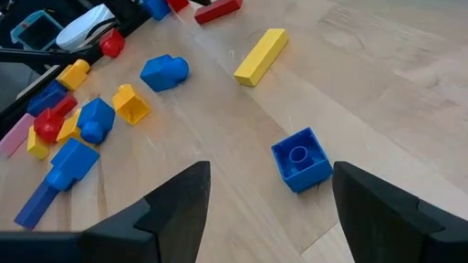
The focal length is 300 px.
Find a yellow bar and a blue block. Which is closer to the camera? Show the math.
Yellow bar: pixel (253, 68), depth ≈ 30.1 cm
Blue block: pixel (303, 163), depth ≈ 20.0 cm
Compare the depths: 20.0 < 30.1
Closer: blue block
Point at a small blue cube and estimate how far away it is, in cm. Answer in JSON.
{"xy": [153, 2], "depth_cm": 54.6}
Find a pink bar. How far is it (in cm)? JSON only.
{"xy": [15, 137], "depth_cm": 51.3}
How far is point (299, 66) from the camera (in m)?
0.291
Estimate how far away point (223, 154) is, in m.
0.269
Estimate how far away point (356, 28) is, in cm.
28.4
